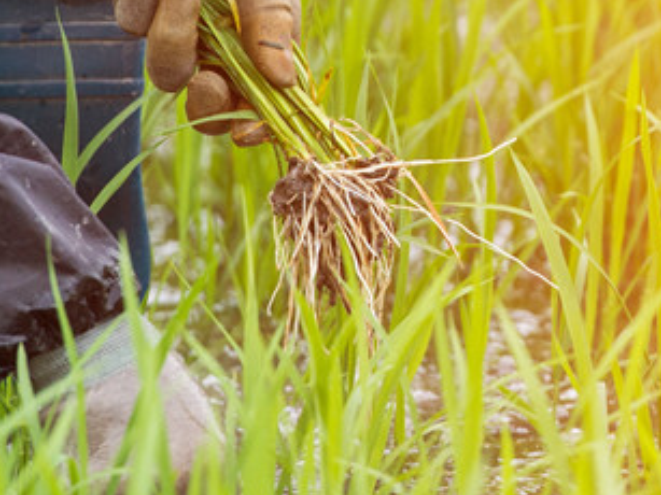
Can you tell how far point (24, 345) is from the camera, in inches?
Roughly 52.7 in.
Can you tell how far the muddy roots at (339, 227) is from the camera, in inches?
Roughly 55.1 in.
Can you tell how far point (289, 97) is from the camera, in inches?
Roughly 56.3 in.
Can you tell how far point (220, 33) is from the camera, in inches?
Roughly 55.6 in.
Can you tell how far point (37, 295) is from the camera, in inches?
Roughly 51.6 in.
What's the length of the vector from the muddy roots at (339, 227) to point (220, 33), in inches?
Roughly 4.5 in.
